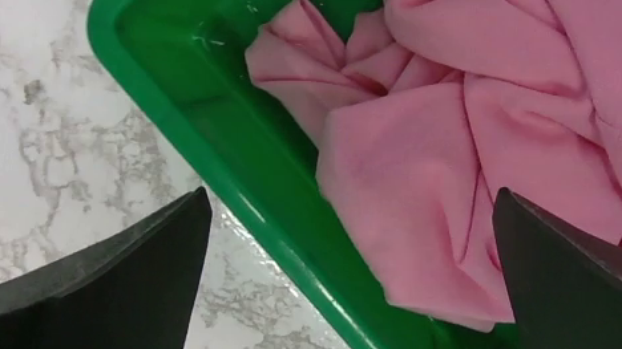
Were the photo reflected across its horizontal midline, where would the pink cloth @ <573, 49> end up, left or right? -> right
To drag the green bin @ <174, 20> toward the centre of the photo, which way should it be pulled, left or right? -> right
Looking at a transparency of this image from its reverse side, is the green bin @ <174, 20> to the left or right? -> right
